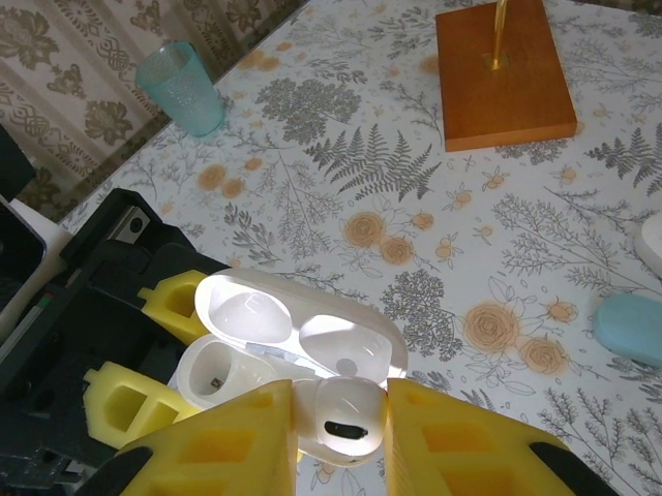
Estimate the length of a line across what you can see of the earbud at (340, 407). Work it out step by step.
True size ≈ 1.6 cm
Edge pixels: (340, 377), (340, 453)
Size in the image = 453 − 377 = 76 px
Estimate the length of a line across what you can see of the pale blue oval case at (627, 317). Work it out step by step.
True size ≈ 4.4 cm
Edge pixels: (627, 293), (627, 357)
Size in the image = 357 − 293 = 64 px
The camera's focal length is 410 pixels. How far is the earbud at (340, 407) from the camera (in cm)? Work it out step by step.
Depth = focal length × true size / size in the image = 410 × 1.6 / 76 = 8.6 cm
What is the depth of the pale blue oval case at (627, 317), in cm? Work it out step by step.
Depth = focal length × true size / size in the image = 410 × 4.4 / 64 = 28.2 cm
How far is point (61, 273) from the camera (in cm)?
14.2
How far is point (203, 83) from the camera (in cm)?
48.6
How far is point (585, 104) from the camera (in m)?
0.399
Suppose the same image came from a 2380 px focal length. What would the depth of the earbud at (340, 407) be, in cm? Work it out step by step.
Depth = focal length × true size / size in the image = 2380 × 1.6 / 76 = 50.1 cm
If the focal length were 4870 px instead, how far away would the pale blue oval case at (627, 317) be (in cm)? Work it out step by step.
Depth = focal length × true size / size in the image = 4870 × 4.4 / 64 = 334.8 cm
